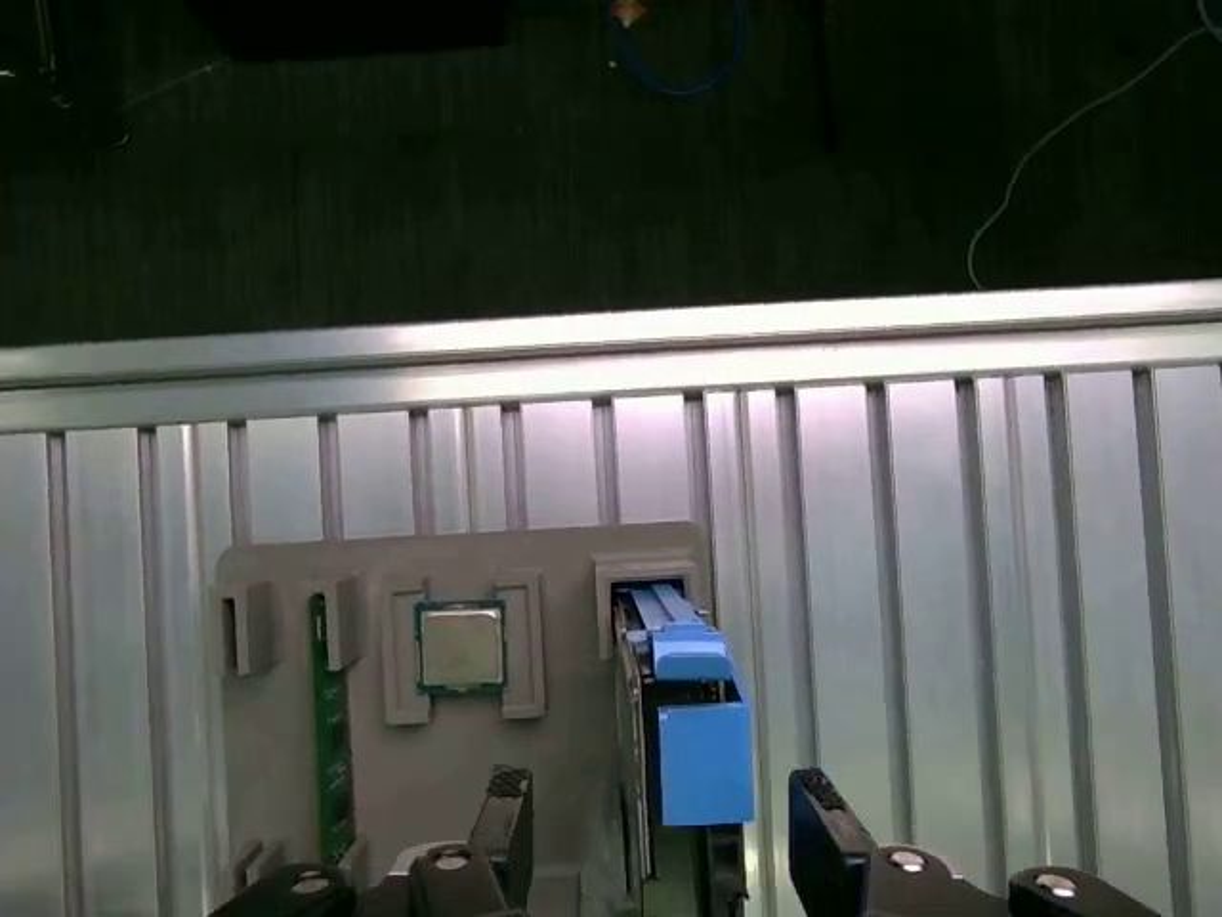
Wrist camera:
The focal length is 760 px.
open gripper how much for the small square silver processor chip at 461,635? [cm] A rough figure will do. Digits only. 3
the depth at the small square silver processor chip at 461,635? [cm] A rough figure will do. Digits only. 30
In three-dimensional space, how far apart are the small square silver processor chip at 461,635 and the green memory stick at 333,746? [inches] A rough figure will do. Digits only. 3
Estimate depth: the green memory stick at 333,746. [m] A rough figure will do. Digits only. 0.30
